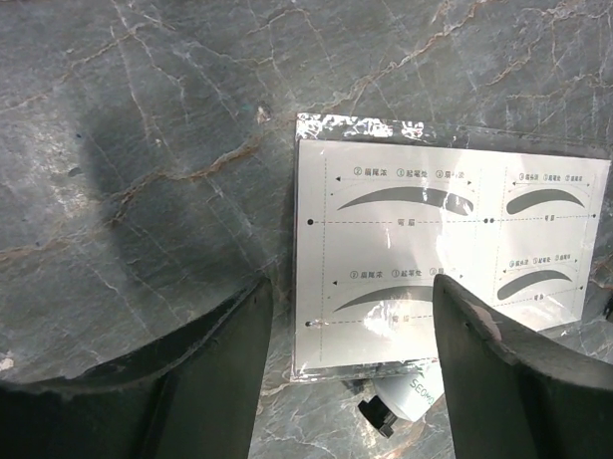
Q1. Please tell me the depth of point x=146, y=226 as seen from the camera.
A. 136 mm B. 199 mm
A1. A

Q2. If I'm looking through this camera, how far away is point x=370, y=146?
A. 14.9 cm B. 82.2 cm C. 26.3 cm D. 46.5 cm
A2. A

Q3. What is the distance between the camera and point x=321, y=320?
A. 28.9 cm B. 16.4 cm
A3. B

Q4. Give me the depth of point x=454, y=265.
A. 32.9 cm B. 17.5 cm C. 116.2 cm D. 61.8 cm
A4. B

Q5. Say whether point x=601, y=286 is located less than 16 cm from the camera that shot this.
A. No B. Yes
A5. A

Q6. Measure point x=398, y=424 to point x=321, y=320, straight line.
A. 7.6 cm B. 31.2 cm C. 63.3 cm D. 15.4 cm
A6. A

